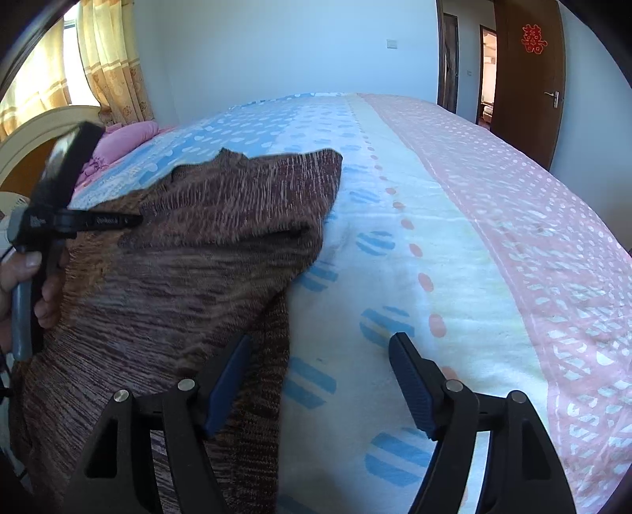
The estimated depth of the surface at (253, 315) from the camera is 131 mm.
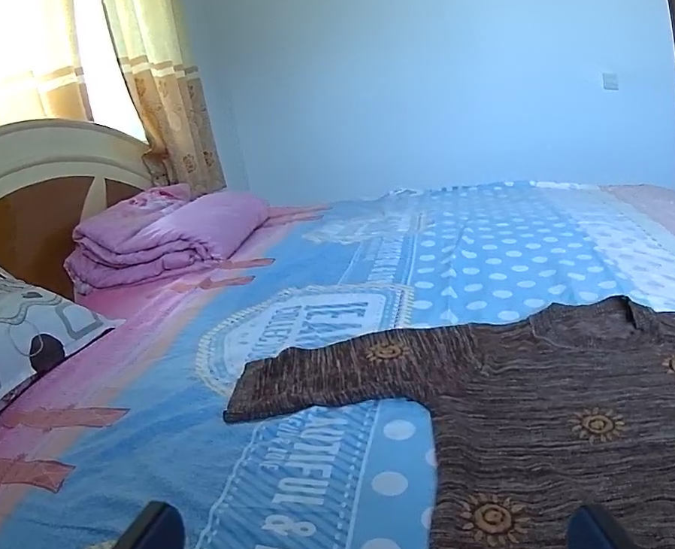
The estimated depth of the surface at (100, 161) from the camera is 1331 mm.
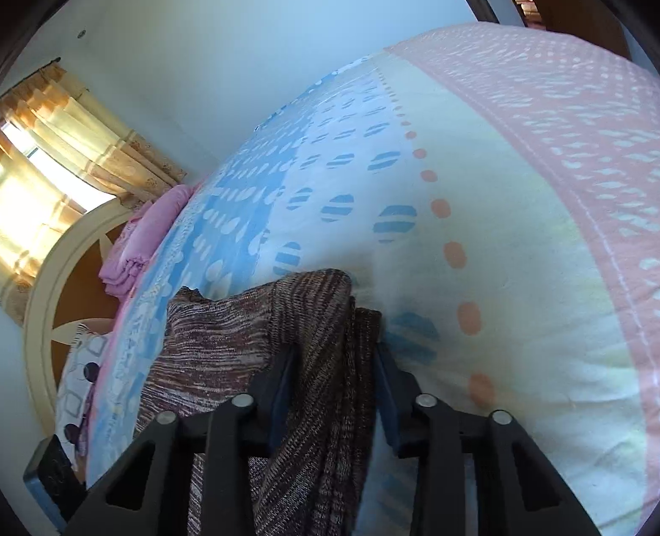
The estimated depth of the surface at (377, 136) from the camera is 231 mm.
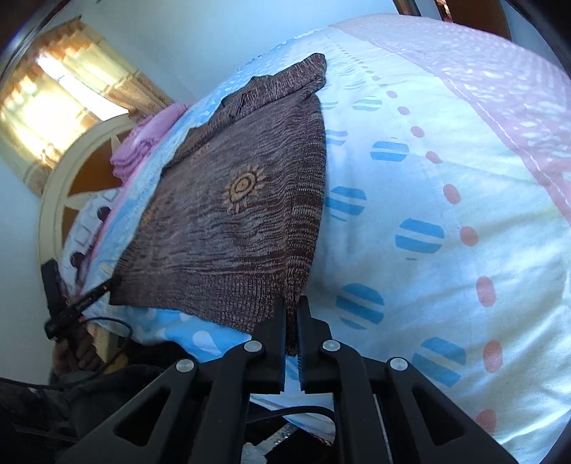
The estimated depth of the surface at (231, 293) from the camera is 167 mm.
